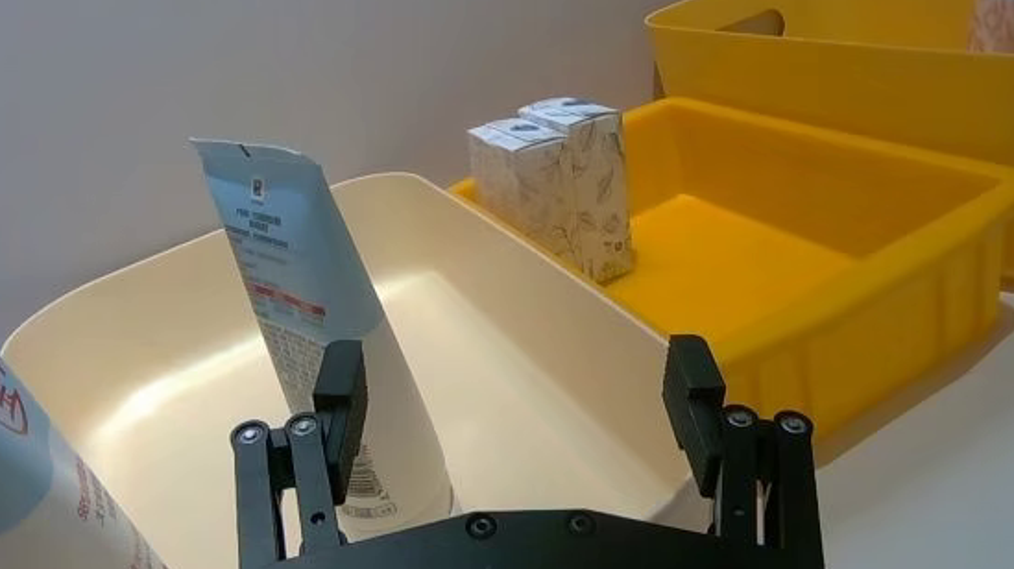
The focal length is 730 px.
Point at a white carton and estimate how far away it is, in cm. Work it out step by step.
Location: (593, 132)
Endpoints: (563, 99), (631, 267)
Apparent size = √((631 − 563)² + (267 − 99)²) = 181 px
Real size ≈ 10.5 cm
Depth = focal length × real size / apparent size = 730 × 10.5 / 181 = 42.3 cm
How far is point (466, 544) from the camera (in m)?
0.118
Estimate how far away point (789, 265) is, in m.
0.404
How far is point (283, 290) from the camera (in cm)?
24.1
